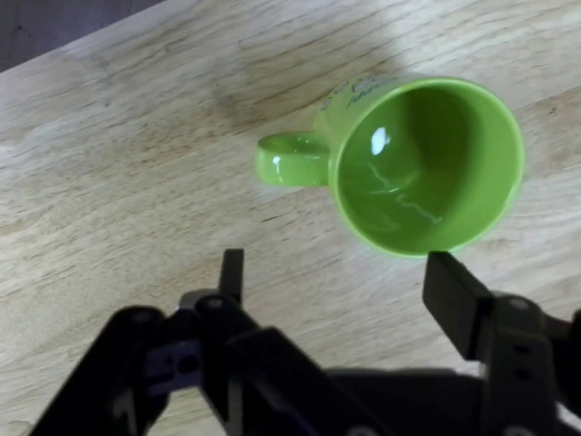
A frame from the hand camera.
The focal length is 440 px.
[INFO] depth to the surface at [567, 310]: 361 mm
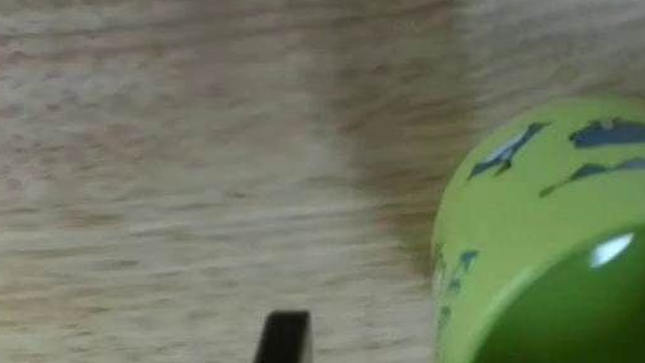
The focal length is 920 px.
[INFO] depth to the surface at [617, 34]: 225 mm
